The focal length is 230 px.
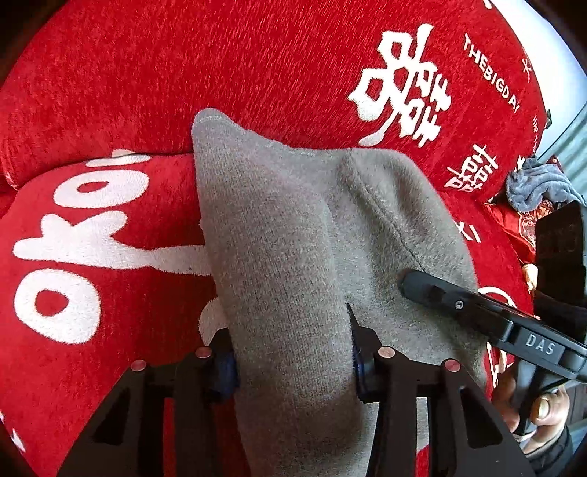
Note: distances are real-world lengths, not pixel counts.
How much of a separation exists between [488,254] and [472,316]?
43.8 centimetres

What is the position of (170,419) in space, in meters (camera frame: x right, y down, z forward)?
(-0.074, 0.100, 0.090)

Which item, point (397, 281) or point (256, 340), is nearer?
point (256, 340)

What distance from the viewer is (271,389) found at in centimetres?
7.4

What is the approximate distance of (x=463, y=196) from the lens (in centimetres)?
45.8

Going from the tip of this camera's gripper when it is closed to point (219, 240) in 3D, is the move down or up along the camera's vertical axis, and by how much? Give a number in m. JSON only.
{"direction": "up", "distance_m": 0.039}

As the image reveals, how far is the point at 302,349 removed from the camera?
0.08 m

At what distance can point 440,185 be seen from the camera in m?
0.41

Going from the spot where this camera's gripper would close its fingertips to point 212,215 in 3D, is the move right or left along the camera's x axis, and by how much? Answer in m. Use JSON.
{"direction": "left", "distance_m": 0.042}

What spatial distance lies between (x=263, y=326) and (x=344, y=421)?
52 mm

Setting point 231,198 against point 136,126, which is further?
point 136,126

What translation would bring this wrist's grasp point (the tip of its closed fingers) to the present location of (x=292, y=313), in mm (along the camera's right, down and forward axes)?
(-1, -10, -44)

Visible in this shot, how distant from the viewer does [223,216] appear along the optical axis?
0.11m

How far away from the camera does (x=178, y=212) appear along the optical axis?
0.591 ft

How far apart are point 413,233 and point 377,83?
18.1 centimetres

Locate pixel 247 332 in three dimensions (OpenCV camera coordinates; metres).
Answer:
(-0.020, 0.033, 0.087)

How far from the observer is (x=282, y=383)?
0.243 ft

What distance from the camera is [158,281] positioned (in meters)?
0.14

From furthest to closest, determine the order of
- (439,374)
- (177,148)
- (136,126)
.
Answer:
(177,148) > (136,126) > (439,374)

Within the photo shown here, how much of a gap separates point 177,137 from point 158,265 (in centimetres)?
14.5

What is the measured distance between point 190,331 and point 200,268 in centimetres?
4.7

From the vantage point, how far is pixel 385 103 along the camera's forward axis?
0.21m

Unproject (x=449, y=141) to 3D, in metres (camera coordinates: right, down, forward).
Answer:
(0.280, -0.200, 0.308)

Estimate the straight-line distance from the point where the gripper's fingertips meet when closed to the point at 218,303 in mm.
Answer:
53

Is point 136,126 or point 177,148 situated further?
point 177,148

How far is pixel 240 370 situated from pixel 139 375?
41mm

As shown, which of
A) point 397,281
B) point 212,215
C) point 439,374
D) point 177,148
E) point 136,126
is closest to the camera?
point 439,374
